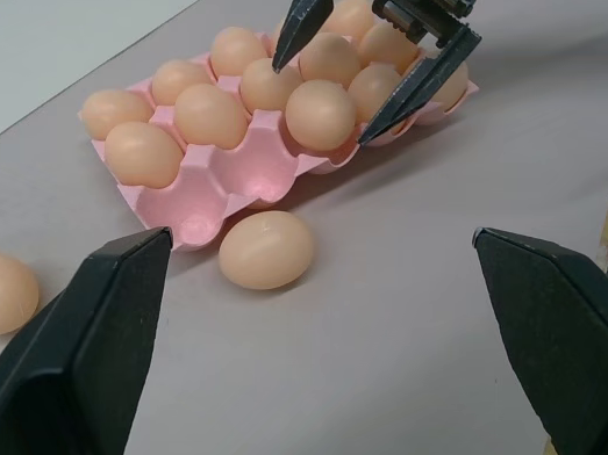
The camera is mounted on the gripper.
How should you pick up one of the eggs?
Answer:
Close the fingers slowly around its sides with a light, even grip so the shell doesn't crack.
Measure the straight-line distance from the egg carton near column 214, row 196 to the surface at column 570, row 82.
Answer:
about 27.3 cm
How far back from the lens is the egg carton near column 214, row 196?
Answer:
about 25.0 cm
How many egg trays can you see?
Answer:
Just one.
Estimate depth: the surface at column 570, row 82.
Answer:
about 33.8 cm
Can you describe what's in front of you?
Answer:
I see a pink tray holding light brown eggs on a plain grey surface, with a couple more eggs lying outside it. A dark two-fingered gripper reaches over the tray from the top of the view. My own dark gripper fingers are visible at the left and right edges.
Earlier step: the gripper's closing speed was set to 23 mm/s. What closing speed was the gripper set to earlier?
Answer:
The gripper's closing speed was set to 23 mm/s.
